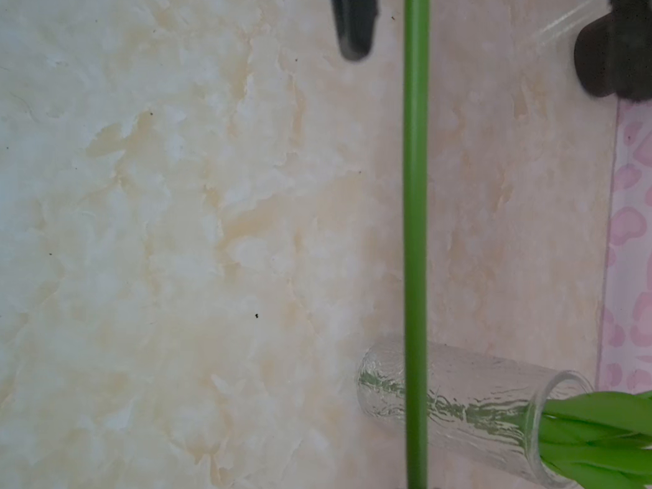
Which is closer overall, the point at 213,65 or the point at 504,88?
the point at 213,65

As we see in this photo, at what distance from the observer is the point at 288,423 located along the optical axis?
1.173 ft

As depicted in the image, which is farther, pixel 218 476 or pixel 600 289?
pixel 600 289

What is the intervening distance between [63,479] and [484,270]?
1.325ft

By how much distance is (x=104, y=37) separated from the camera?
0.34m

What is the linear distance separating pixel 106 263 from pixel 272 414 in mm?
160

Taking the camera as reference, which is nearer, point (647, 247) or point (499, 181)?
point (499, 181)

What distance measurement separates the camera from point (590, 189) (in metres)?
0.56

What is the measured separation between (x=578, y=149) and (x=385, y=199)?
34.5 centimetres

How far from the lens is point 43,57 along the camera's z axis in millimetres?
323

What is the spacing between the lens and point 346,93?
0.41 metres

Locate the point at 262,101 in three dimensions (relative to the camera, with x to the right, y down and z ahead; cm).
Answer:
(-4.7, -11.1, 37.8)

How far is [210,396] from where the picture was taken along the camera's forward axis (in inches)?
13.29

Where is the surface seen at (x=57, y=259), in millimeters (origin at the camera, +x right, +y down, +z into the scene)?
(-167, 11, 313)

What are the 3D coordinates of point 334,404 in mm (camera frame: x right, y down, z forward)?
(10, 136, 375)

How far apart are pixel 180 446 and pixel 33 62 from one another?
25.8 centimetres

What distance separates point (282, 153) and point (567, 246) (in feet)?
1.32

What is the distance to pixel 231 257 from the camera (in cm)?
35.4

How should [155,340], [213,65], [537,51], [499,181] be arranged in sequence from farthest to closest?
[537,51] > [499,181] > [213,65] > [155,340]

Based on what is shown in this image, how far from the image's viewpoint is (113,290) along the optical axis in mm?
322

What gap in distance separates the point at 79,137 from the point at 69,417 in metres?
0.17

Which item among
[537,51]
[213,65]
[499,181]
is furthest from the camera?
[537,51]

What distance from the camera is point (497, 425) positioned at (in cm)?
23.3
